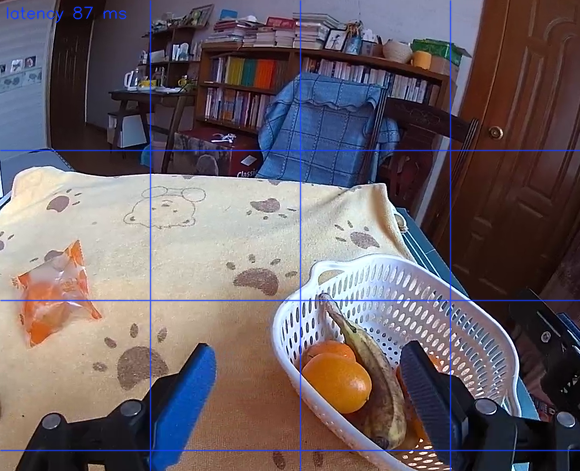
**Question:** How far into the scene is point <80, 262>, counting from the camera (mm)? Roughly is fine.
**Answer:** about 236 mm

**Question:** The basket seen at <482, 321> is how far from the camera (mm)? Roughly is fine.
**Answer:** about 213 mm

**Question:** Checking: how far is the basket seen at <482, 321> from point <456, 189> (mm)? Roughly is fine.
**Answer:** about 1368 mm

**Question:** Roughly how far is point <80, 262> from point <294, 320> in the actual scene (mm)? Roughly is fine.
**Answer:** about 207 mm

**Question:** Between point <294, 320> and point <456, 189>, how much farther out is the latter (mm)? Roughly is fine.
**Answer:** about 1156 mm

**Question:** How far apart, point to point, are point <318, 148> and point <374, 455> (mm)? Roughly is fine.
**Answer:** about 1321 mm

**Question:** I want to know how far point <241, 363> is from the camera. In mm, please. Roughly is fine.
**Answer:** about 227 mm

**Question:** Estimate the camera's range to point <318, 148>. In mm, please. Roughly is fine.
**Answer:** about 1333 mm

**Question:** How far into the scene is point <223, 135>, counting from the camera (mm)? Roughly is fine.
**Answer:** about 1724 mm

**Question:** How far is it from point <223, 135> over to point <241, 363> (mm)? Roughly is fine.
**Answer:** about 1694 mm

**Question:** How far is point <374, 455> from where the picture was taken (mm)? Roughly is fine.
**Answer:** about 114 mm

